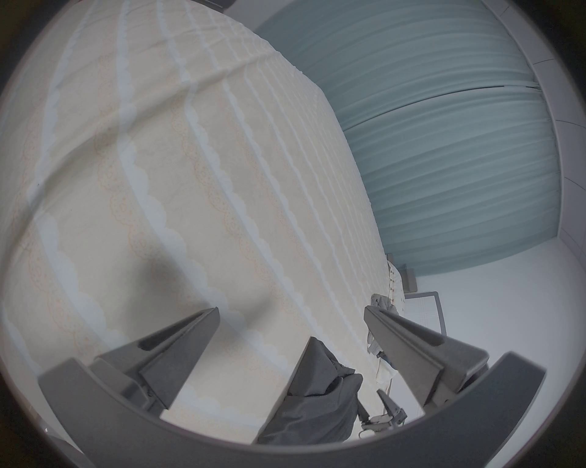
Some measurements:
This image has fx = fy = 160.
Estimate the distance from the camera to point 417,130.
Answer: From the look of it, point 417,130 is 91.8cm from the camera.
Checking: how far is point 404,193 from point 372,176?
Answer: Point 404,193 and point 372,176 sit about 33.3cm from each other.
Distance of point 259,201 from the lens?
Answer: From the viewpoint of this photo, point 259,201 is 18.9cm away.
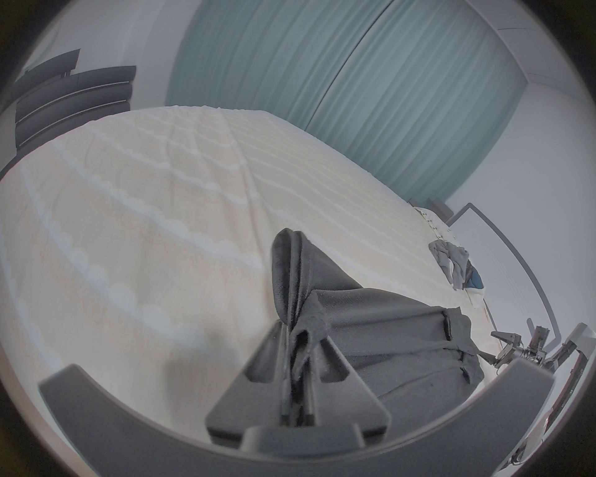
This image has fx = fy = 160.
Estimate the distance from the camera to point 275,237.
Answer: From the look of it, point 275,237 is 17.8cm from the camera.
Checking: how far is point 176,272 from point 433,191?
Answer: Point 176,272 and point 433,191 sit about 210.0cm from each other.
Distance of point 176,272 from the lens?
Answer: From the viewpoint of this photo, point 176,272 is 10.6cm away.
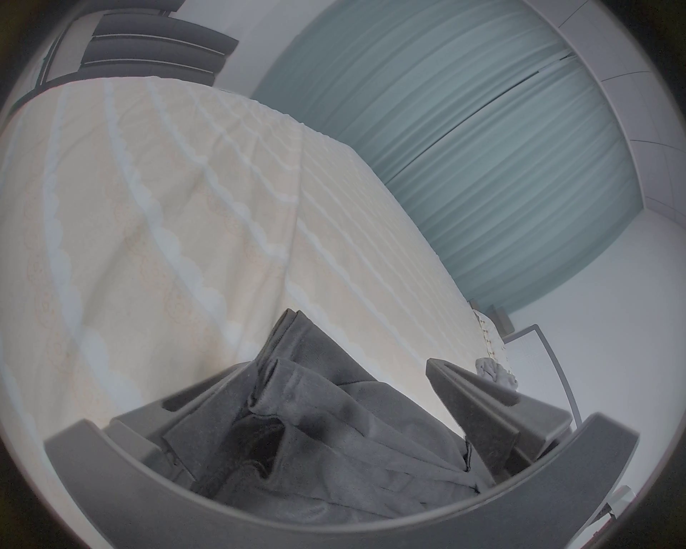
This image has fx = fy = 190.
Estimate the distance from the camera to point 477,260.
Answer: From the look of it, point 477,260 is 135.0cm from the camera.
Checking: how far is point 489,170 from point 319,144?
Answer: Point 489,170 and point 319,144 sit about 129.7cm from each other.
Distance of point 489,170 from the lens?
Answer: From the viewpoint of this photo, point 489,170 is 102.2cm away.
